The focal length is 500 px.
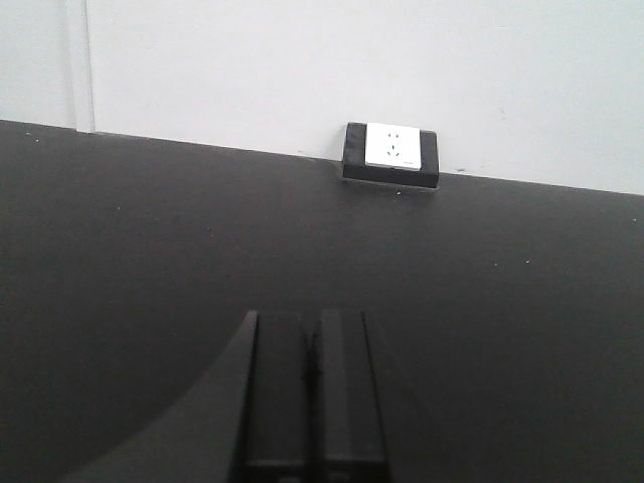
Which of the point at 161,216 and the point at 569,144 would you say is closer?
the point at 161,216

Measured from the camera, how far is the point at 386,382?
90 mm

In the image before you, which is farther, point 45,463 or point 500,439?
point 500,439

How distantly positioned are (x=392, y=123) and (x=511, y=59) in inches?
7.89

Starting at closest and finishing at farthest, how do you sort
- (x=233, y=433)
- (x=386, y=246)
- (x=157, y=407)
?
1. (x=233, y=433)
2. (x=157, y=407)
3. (x=386, y=246)

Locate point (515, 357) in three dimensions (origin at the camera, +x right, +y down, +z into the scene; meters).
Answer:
(0.168, 0.112, 0.408)

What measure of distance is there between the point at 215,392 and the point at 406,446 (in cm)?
3.3

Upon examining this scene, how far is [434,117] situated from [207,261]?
1.600 ft

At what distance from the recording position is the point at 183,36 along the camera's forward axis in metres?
0.77

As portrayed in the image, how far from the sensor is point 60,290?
0.42 m

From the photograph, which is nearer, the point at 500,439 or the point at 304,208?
the point at 500,439

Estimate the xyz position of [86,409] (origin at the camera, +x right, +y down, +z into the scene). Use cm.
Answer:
(-13.9, 11.8, 31.2)

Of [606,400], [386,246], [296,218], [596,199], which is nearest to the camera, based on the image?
[606,400]

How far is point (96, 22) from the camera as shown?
30.25 inches

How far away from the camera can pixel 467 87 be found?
78.9 centimetres

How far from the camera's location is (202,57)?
785 mm

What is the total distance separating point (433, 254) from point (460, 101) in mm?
345

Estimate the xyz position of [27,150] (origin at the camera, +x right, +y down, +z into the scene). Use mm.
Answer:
(-405, -100, 720)

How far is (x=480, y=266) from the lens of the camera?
0.55m

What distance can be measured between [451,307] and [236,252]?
0.22 metres

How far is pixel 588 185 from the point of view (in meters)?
0.85

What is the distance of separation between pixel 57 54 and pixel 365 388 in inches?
33.69

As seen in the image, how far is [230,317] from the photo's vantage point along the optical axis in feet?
1.35
